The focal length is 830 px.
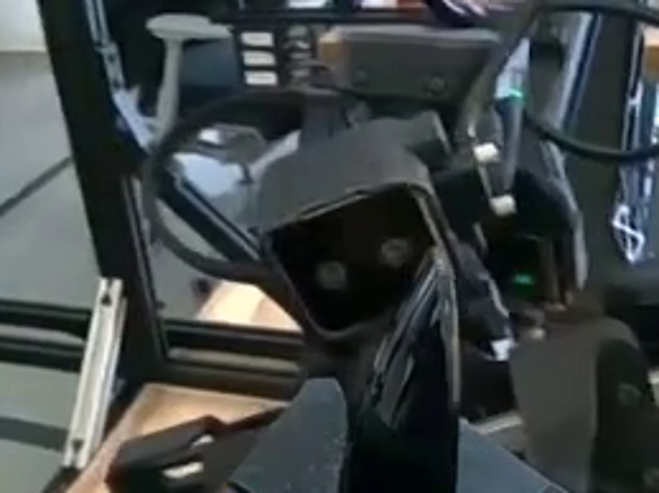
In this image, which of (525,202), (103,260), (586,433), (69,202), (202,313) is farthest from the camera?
(69,202)

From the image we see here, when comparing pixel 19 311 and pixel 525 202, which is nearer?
pixel 525 202

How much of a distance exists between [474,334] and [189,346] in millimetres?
542

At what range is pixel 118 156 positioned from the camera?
0.594m

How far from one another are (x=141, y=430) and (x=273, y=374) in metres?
0.118

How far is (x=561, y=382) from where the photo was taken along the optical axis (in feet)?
0.668

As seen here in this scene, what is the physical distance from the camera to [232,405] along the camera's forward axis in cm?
69.4

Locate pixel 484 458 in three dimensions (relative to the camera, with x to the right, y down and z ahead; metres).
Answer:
(0.015, 0.021, 0.083)

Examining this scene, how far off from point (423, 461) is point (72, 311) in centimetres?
76.3

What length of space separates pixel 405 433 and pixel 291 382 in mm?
605

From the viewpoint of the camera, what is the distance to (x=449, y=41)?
0.913 ft

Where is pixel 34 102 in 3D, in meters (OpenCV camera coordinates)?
(-1.379, -0.667, 3.902)

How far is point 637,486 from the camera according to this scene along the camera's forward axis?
0.203 m

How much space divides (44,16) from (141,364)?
0.295 meters

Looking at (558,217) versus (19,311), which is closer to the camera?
(558,217)

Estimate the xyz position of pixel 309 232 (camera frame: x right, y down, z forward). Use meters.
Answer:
(-0.006, -0.004, 0.228)

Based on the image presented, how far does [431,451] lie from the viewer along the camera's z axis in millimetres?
84

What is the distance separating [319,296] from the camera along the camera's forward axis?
241 mm

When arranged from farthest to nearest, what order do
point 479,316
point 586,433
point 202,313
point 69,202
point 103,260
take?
point 69,202 → point 202,313 → point 103,260 → point 479,316 → point 586,433

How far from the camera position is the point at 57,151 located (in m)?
3.315

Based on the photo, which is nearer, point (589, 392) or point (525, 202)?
point (589, 392)

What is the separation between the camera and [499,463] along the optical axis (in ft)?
0.266

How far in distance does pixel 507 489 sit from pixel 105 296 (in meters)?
0.625
